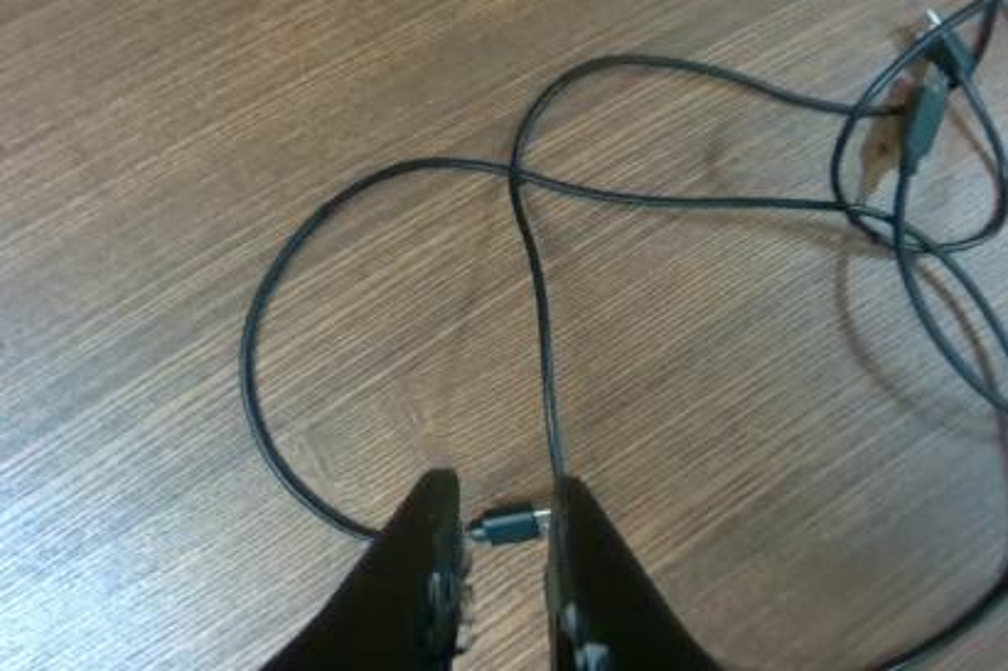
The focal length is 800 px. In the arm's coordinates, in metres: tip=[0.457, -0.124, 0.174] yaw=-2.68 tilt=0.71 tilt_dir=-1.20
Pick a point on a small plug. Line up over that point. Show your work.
Small plug: pixel (515, 524)
Spot straight below the gripper: (468, 460)
Offset right in the image ≈ 0.015 m
Offset up in the image ≈ -0.021 m
Image right, in the arm's axes = (cos(yaw), sin(yaw)) = (cos(-2.68), sin(-2.68)) = (-0.895, -0.445)
Image up, in the arm's axes = (-sin(yaw), cos(yaw)) = (0.445, -0.895)
Move = offset right * image right + offset up * image up = 0.015 * (-0.895, -0.445) + (-0.021) * (0.445, -0.895) = (-0.023, 0.012) m
New position = tip + move = (0.457, -0.124) + (-0.023, 0.012) = (0.434, -0.112) m
Length of the move = sqrt((-0.023)^2 + 0.012^2) = 0.026 m
Lined up before moving (within 0.02 m)? 0.026 >= 0.02, so no
